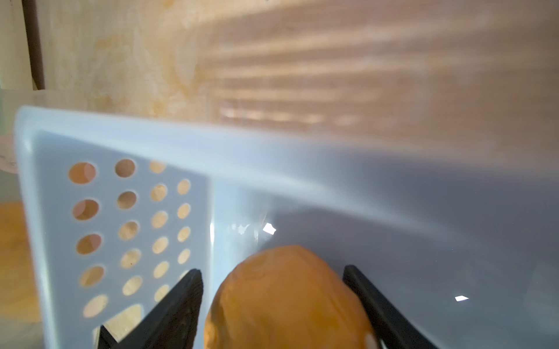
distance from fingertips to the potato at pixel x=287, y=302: 3 centimeters.
